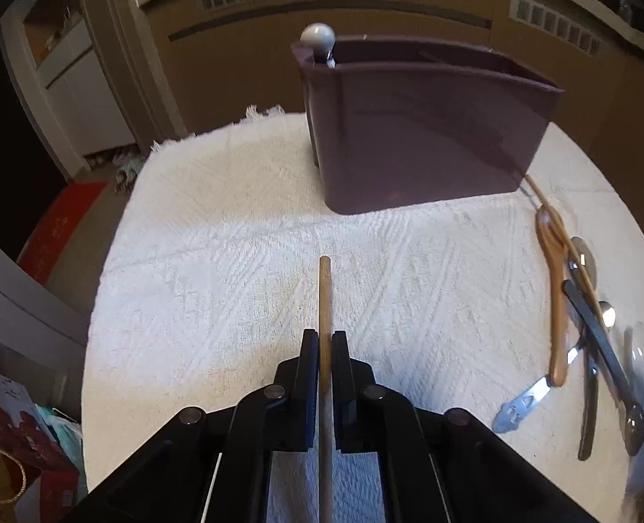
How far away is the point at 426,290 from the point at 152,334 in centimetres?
17.4

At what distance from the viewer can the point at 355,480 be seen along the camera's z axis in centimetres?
9.9

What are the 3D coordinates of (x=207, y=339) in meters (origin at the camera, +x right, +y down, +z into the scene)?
(-0.067, 0.045, 0.146)

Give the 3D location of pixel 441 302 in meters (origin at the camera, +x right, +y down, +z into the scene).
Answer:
(0.069, 0.023, 0.147)

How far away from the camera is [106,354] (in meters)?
0.142

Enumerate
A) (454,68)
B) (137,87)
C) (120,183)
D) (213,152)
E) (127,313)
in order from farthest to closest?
(120,183) > (137,87) > (213,152) > (127,313) > (454,68)

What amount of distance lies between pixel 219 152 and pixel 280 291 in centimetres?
17.7

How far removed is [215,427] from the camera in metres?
0.067

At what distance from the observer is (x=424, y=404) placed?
11.7cm

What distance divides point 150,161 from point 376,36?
27.6 centimetres

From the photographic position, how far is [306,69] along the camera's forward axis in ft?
0.352

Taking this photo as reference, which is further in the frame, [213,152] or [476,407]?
[213,152]

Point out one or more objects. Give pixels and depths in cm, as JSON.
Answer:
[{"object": "chopstick", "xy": [324, 295], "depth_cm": 15.3}]

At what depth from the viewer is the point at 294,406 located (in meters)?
0.074

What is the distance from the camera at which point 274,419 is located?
2.80 inches

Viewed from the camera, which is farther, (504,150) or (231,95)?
(231,95)

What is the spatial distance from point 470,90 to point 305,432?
0.172 m

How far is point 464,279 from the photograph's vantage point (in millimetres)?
153
